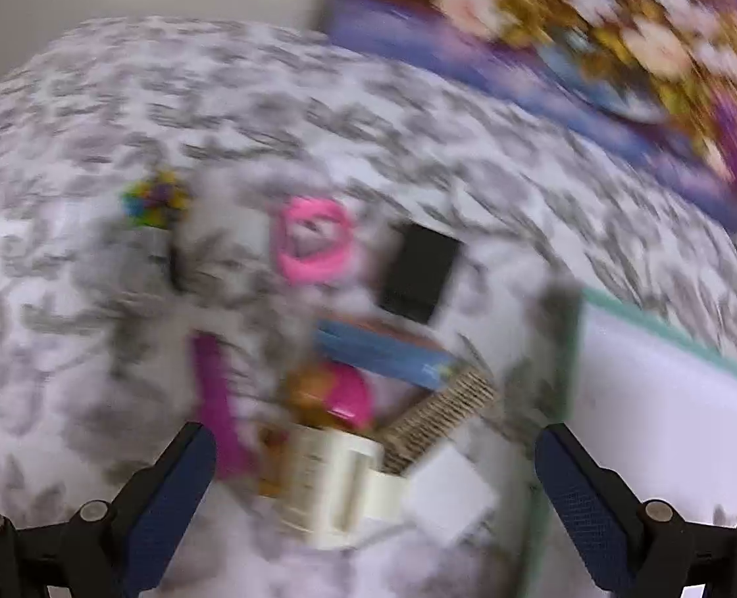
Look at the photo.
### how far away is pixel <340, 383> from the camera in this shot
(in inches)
7.4

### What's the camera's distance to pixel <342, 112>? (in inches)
13.6

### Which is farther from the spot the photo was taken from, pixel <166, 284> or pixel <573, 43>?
pixel <573, 43>

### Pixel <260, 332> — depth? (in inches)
9.1

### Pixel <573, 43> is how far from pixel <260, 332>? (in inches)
16.3

